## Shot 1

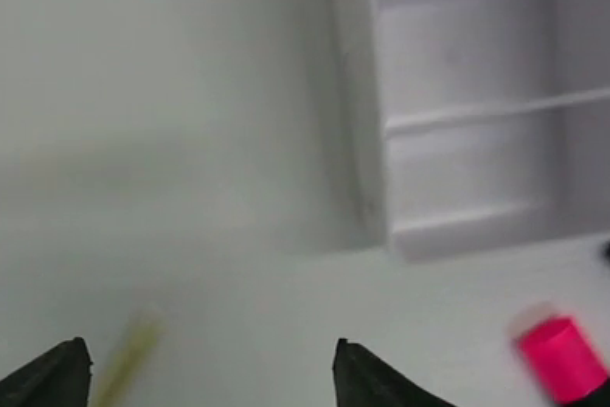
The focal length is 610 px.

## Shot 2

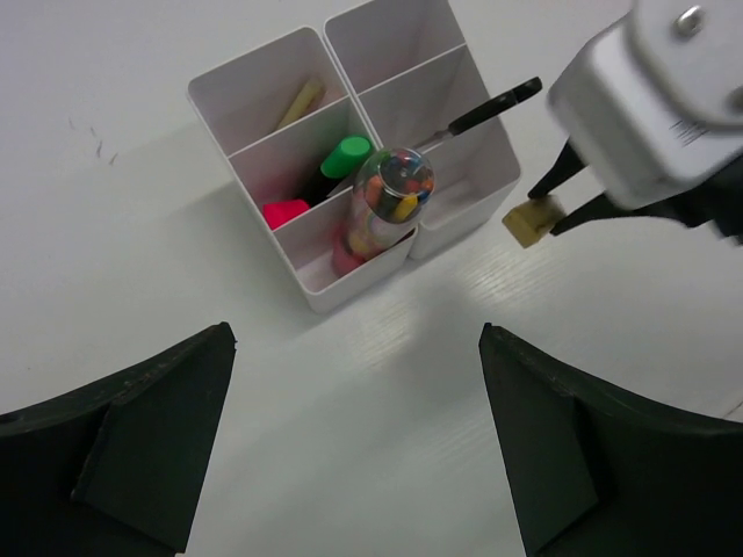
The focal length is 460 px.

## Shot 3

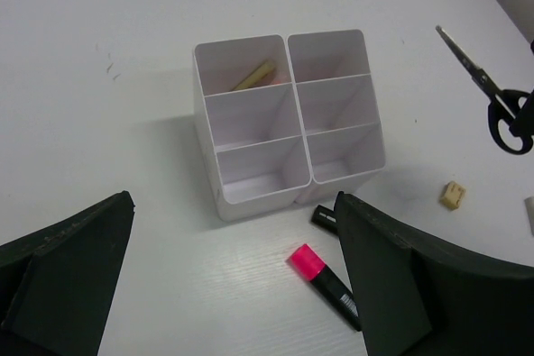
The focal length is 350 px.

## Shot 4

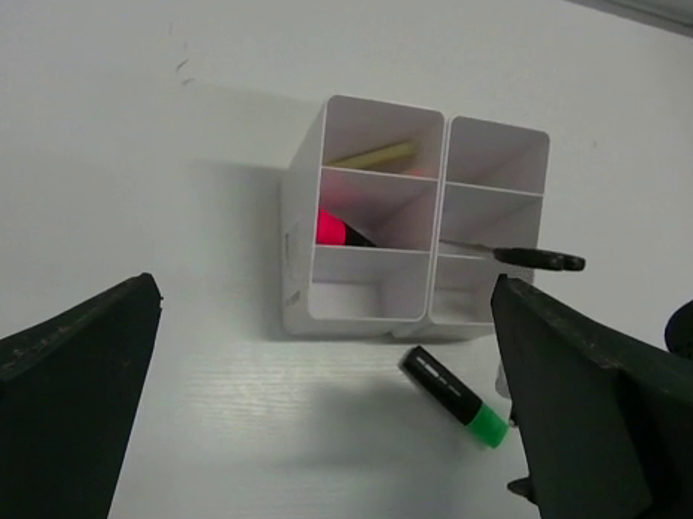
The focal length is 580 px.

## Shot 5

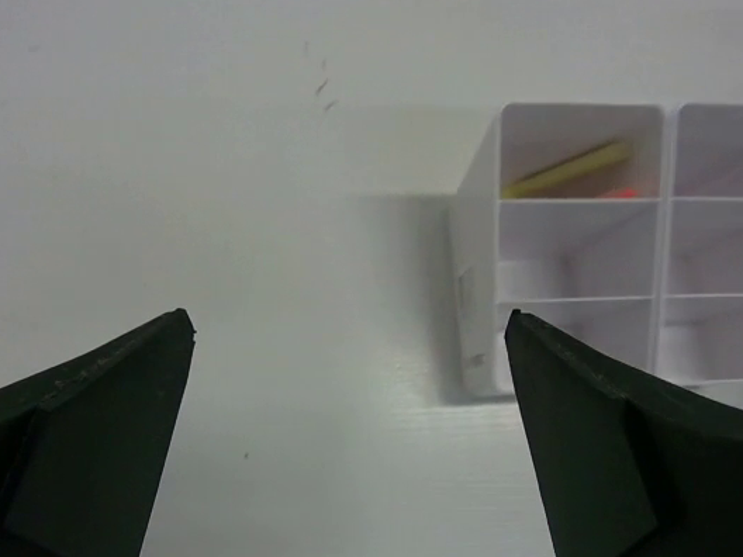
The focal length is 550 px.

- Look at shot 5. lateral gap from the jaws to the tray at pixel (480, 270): right by 2.8 in
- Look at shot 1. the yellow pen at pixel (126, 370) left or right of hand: left
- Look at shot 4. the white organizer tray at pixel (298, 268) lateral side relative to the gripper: left
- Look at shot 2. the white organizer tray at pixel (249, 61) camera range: 11.5 in
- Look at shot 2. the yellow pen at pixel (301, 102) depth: 13.3 in
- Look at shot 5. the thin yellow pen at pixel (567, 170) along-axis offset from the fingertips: 7.1 in
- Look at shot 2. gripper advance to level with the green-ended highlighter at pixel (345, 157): 7.0 in
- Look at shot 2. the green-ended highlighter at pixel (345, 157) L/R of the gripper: left
